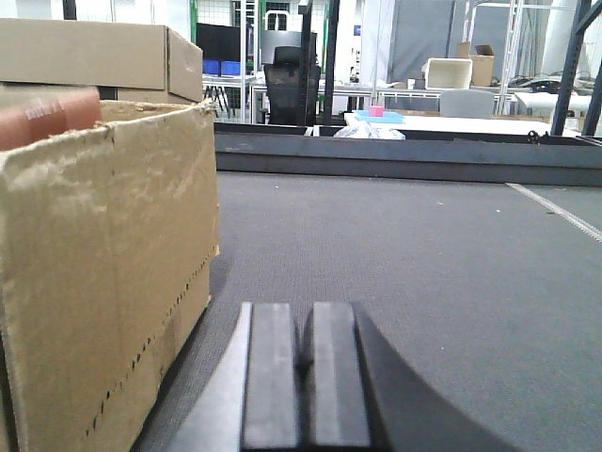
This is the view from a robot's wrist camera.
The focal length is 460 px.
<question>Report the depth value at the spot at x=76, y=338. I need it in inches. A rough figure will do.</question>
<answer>About 8in.</answer>
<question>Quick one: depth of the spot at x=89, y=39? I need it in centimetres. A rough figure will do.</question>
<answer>Depth: 95cm.</answer>
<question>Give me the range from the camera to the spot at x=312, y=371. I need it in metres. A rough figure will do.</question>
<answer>It's roughly 0.09m from the lens.</answer>
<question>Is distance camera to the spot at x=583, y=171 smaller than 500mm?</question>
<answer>no</answer>
